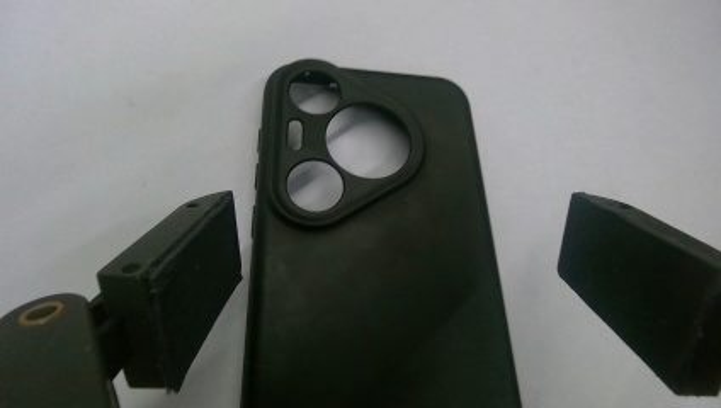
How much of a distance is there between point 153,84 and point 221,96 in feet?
0.080

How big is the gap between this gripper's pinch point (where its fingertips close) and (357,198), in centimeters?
1.3

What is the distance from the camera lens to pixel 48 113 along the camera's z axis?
0.404 ft

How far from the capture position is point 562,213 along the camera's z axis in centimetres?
14.3

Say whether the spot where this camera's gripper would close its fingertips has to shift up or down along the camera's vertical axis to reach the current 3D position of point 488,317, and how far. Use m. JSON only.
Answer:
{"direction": "down", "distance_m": 0.032}

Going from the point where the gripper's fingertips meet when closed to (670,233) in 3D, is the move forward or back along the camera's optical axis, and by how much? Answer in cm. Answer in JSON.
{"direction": "back", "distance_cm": 3.9}

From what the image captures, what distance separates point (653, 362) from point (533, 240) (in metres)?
0.067

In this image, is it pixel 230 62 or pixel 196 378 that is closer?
pixel 196 378

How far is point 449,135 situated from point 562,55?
0.300 ft

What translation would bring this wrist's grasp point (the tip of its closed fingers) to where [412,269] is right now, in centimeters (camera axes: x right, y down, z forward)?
(0.6, 1.8, 0.1)

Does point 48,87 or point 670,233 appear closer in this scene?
point 670,233

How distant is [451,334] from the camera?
108 mm

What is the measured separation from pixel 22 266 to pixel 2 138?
4.4 centimetres

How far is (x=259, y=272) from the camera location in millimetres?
106

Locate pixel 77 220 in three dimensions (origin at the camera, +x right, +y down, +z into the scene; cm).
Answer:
(-8.7, 0.5, 11.2)

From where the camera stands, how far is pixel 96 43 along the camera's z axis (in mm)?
136

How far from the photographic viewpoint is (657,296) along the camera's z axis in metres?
0.071

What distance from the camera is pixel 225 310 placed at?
0.360 ft

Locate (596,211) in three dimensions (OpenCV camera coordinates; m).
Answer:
(0.055, 0.002, 0.086)

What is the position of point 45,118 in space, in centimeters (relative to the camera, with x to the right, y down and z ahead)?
(-10.5, -2.9, 12.2)

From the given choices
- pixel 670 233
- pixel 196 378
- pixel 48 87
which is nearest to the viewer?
pixel 670 233

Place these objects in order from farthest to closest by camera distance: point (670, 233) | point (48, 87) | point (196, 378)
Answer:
point (48, 87), point (196, 378), point (670, 233)

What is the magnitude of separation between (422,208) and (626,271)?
58 millimetres

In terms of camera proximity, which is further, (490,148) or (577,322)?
(490,148)

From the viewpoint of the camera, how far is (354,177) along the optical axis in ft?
0.394

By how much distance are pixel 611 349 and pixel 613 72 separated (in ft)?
0.435

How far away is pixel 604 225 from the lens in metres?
0.084
